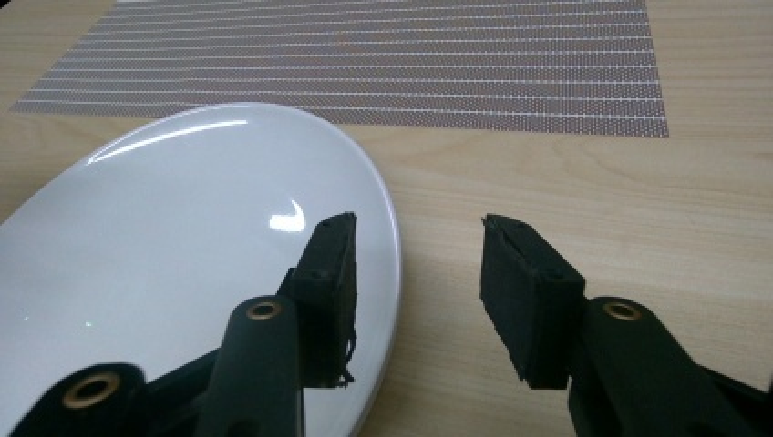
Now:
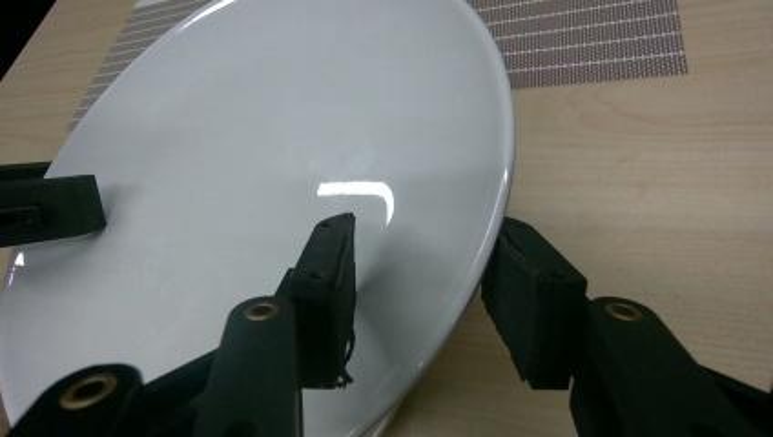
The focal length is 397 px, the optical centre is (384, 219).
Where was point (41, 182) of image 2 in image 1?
moved
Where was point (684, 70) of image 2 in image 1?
[665, 134]
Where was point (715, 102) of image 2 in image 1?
[694, 168]
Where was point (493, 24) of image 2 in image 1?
[484, 68]
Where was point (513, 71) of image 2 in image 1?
[501, 114]
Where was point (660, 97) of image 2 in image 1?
[643, 156]
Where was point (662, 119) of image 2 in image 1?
[645, 177]
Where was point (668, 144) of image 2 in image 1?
[650, 202]
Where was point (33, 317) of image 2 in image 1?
out of view
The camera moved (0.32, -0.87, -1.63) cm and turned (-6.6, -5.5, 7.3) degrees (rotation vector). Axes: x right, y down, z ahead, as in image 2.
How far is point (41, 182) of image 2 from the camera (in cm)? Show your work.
Same point in image 1: it moved, so can't triangulate
Depth ≈ 14.5 cm
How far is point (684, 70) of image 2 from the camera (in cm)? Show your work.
Same point in image 1: (665, 134)
Lens distortion: small
With the camera's turn undone = (665, 134) rotated by (6.6, 5.5, -7.3) degrees = (721, 34)
Disparity in x = 721 − 684 = 37 px
Pixels from centre = 721 − 384 = 337 px
Depth = (focal length × move right − pixels from centre × move ahead) ÷ disparity = (397 × 0.32 − 337 × (-1.63)) ÷ 37 = (127.04 − (-549.31)) ÷ 37 = 676.35 ÷ 37 = 18.3 cm
